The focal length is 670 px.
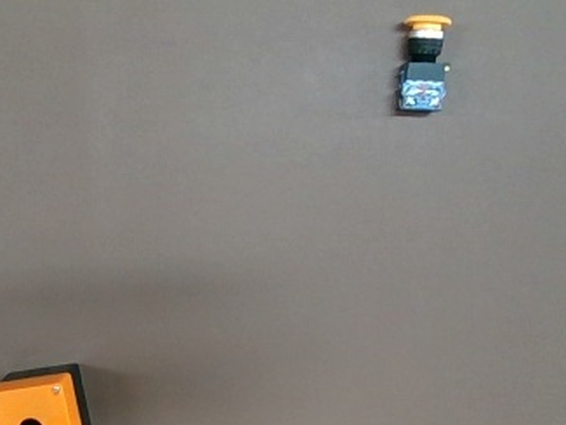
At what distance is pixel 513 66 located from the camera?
2.045ft

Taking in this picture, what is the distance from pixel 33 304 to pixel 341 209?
302 mm

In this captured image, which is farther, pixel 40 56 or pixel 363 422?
pixel 363 422

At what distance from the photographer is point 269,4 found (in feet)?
2.00

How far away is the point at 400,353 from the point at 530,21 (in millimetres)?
315

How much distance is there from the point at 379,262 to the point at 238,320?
0.14m

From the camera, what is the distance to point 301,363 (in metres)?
0.63

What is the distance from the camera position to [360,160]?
0.62 meters

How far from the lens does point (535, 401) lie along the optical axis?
0.65m

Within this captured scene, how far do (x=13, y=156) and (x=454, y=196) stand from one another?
40.4 cm

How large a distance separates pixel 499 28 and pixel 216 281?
1.097ft

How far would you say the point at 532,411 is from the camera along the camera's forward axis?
0.65 metres

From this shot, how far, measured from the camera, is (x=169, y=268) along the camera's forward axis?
0.62 m

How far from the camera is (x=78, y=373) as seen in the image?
62.3 cm

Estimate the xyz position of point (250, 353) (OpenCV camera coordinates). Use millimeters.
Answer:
(-31, 134, 631)

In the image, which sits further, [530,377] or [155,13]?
[530,377]

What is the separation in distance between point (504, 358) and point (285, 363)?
0.21m

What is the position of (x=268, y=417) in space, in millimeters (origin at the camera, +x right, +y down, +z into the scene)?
(-14, 199, 637)

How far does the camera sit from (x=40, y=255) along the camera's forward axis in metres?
0.61

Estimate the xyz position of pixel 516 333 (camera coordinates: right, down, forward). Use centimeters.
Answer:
(22.0, 11.6, 64.3)
